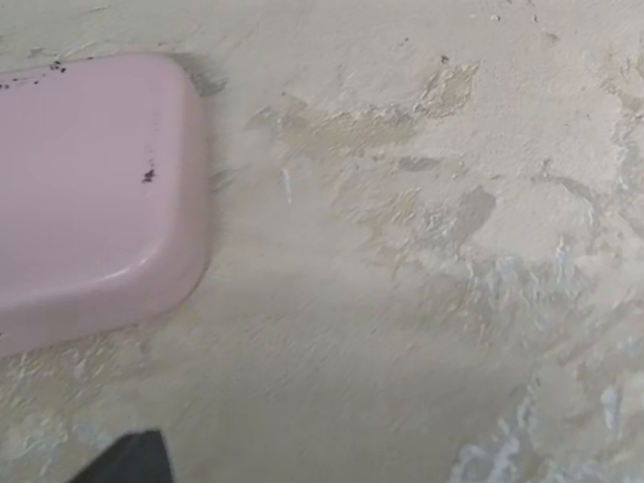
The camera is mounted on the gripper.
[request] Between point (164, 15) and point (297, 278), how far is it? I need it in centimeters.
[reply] About 11.2 centimeters, straight-line.
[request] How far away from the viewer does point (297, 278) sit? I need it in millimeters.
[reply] About 188 millimeters.
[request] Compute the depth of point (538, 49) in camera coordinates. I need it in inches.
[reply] Looks like 8.0 inches.
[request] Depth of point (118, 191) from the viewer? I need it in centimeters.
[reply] It's about 17.5 centimeters away.
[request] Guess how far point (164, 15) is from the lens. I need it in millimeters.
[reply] About 241 millimeters.
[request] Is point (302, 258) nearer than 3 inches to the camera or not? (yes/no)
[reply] No
